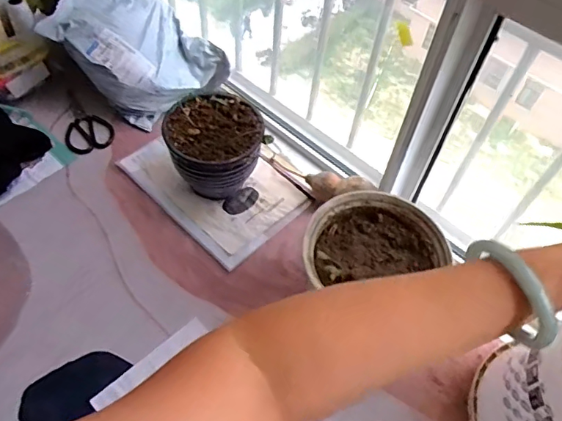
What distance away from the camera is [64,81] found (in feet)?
3.60

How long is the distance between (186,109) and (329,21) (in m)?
0.32

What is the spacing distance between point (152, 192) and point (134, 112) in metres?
0.22

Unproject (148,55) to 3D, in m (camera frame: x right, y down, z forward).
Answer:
(-0.281, -0.329, 1.034)

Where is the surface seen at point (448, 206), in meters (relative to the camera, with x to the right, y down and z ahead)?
(0.332, -0.008, 0.965)

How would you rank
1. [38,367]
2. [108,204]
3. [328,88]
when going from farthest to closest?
[328,88], [108,204], [38,367]

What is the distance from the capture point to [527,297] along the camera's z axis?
0.29m

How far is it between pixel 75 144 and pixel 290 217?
0.48m

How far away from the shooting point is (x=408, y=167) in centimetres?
83.9

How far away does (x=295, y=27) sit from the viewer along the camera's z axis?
40.96 inches

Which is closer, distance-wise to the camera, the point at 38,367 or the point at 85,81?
the point at 38,367

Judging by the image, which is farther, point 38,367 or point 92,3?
point 92,3

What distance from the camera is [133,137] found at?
41.99 inches

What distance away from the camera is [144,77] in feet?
3.35

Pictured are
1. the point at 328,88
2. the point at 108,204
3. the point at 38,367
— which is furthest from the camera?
the point at 328,88

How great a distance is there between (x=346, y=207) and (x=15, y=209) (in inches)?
24.48

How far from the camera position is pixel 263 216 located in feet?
3.20

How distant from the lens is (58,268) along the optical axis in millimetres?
865

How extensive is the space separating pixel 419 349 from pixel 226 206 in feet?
2.33

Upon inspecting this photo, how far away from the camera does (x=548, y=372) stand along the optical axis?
1.973 feet

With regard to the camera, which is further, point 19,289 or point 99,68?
point 99,68

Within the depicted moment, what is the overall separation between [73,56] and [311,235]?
2.277 feet

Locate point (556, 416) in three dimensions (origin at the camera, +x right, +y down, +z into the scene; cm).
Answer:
(33.1, 24.8, 58.5)
